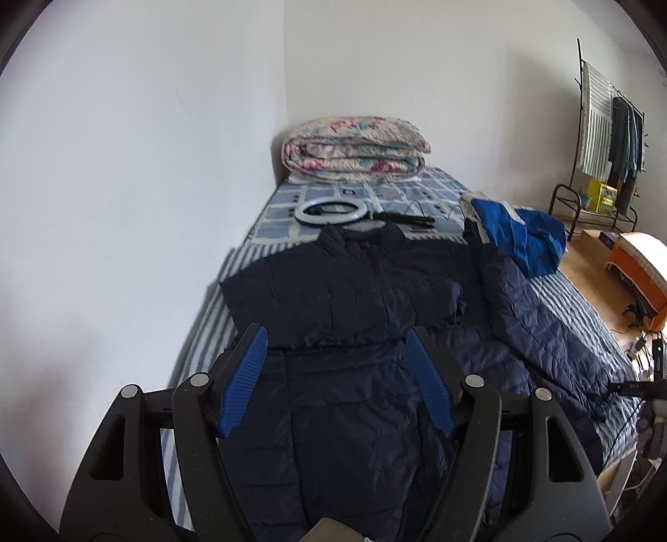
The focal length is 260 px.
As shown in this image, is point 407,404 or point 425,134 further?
point 425,134

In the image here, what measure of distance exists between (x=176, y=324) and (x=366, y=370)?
0.350 meters

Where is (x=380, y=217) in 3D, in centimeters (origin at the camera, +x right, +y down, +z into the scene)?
(16.3, -16.1, 84.9)

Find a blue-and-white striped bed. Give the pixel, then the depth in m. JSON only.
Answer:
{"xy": [200, 346], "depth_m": 0.416}

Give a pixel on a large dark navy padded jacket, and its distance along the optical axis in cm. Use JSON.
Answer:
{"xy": [359, 317], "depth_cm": 46.6}

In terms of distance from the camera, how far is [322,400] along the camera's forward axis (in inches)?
13.04

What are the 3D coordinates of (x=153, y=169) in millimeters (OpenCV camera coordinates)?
(-304, -162, 335)

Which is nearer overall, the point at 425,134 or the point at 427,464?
the point at 427,464

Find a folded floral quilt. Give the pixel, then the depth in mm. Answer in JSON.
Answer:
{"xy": [354, 146], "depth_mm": 1164}

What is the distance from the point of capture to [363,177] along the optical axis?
49.26 inches

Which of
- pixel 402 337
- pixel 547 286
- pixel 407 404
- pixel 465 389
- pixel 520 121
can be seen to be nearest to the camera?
pixel 465 389

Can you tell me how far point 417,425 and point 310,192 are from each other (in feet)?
3.459

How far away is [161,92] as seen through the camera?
1.010 ft

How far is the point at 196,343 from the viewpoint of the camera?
0.421 m

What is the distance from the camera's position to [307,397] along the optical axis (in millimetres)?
336

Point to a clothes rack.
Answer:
(605, 125)

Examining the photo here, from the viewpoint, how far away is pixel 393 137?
1102 millimetres

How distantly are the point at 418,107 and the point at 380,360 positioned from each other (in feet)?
5.795

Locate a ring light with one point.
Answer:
[334, 209]

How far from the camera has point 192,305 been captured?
1.562 feet

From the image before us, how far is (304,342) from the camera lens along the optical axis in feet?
1.370

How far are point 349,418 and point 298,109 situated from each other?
1792 mm
